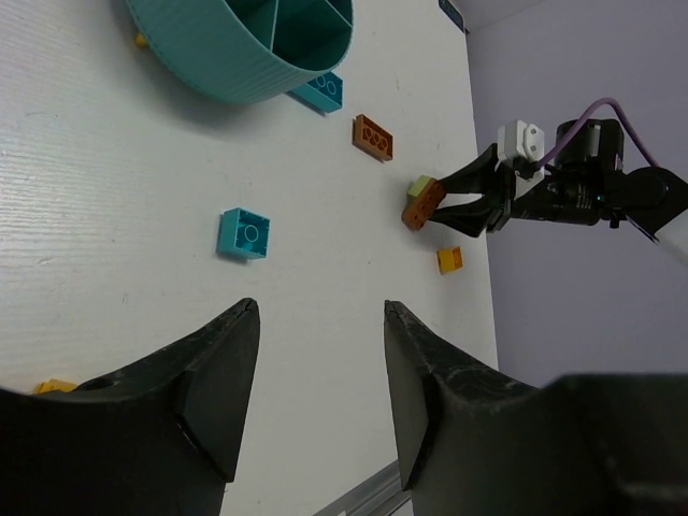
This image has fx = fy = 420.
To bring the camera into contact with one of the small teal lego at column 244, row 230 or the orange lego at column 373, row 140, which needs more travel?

the orange lego

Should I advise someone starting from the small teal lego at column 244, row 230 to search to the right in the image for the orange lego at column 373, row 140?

yes

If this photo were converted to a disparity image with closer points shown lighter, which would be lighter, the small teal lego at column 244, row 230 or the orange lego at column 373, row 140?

the small teal lego

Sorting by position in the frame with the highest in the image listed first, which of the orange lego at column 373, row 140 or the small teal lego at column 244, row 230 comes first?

the orange lego

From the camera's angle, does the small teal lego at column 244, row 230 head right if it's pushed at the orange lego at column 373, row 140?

yes

